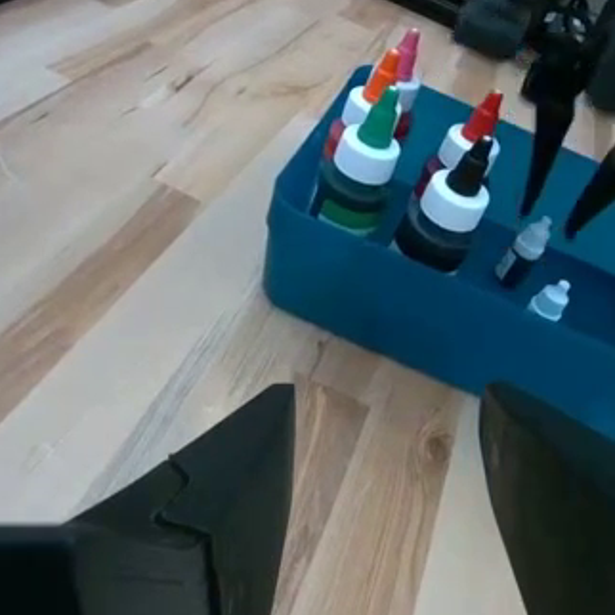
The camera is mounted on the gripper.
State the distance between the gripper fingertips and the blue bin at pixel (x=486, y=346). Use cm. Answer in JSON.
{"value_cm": 19.6}
